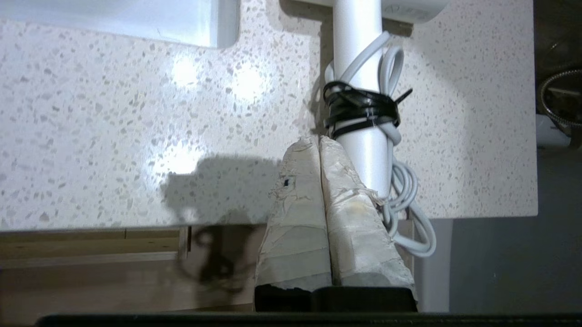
point (499, 142) rearward offset from point (239, 212): 7.8 cm
shallower of point (293, 74) and point (351, 125): Point (351, 125)
which nearer point (61, 292) or point (116, 74): Point (116, 74)
point (57, 67) camera depth: 17.8 cm
